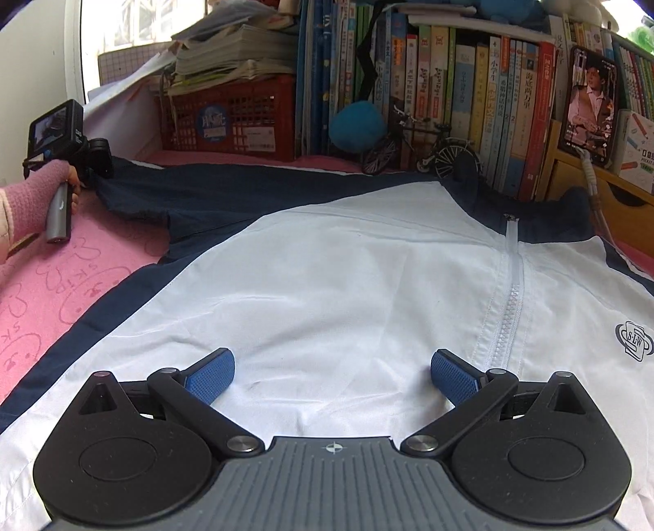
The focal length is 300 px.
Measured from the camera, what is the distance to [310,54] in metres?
0.351

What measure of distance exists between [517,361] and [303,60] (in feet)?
1.450

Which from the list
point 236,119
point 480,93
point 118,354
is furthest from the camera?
point 236,119

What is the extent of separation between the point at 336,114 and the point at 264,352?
343mm

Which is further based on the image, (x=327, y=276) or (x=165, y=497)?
(x=327, y=276)

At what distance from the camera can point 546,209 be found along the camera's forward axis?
28.1cm

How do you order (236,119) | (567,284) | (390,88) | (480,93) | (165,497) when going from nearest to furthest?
(165,497), (567,284), (480,93), (390,88), (236,119)

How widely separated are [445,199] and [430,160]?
0.394 ft

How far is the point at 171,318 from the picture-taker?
161mm

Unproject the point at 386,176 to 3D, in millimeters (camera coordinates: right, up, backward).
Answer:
(58, 116, -327)

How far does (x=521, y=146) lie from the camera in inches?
12.69

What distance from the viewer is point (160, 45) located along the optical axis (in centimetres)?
45.7

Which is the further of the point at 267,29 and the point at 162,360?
the point at 267,29

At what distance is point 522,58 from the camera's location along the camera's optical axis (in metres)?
0.256

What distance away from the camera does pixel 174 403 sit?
69 millimetres

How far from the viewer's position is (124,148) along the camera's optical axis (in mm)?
491

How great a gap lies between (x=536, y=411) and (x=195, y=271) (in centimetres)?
20.0

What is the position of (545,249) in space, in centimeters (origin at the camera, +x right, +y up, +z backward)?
(18.8, 2.8, -22.6)

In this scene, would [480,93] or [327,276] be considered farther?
[480,93]

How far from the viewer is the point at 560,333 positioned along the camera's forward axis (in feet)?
0.477

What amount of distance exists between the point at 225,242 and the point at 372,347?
5.34 inches

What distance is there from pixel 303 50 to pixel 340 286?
1.220 feet

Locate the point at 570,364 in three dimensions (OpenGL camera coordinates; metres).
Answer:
(0.131, -0.046, -0.129)
